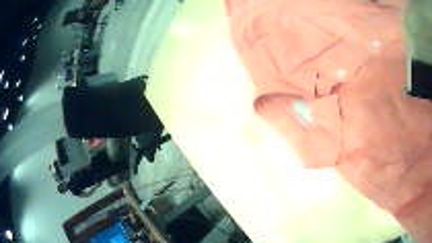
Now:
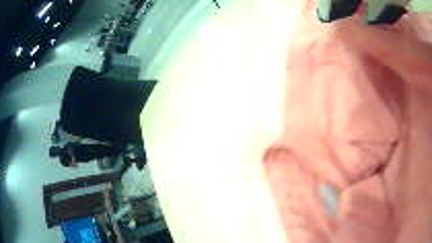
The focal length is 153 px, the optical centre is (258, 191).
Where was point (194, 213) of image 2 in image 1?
[221, 136]
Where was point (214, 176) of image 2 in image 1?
[232, 92]
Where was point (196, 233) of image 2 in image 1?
[226, 155]
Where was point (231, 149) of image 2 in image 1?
[240, 65]
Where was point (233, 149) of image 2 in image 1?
[242, 64]
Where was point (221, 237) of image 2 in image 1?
[250, 142]
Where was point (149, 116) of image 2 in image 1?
[156, 86]
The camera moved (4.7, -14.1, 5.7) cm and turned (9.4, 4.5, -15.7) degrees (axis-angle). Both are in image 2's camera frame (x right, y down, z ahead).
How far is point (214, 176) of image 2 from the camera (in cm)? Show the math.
Match in image 1: (232, 92)
Lens distortion: too large to triangulate
Depth by eye ≈ 25.0 cm
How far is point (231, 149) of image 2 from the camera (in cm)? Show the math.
Match in image 1: (240, 65)
Lens distortion: too large to triangulate
Depth by eye ≈ 22.3 cm
